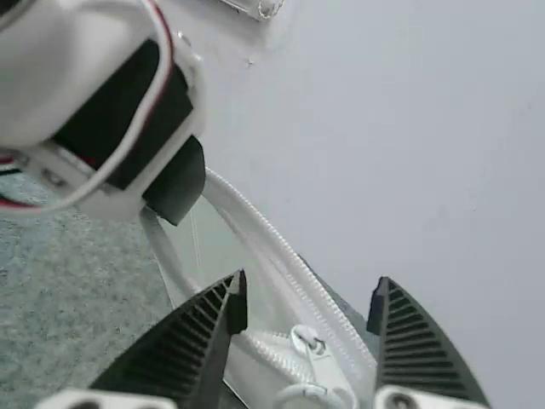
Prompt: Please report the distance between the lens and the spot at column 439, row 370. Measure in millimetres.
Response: Estimated at 83 mm.

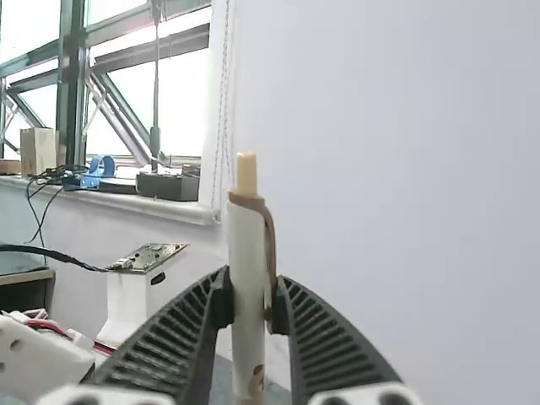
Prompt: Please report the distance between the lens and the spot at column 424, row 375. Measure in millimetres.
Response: Estimated at 502 mm.

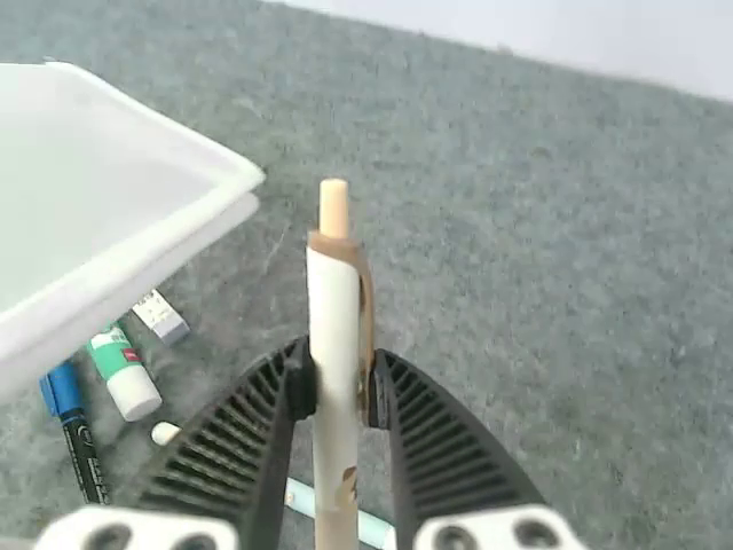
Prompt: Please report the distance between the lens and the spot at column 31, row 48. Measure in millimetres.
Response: Estimated at 473 mm.

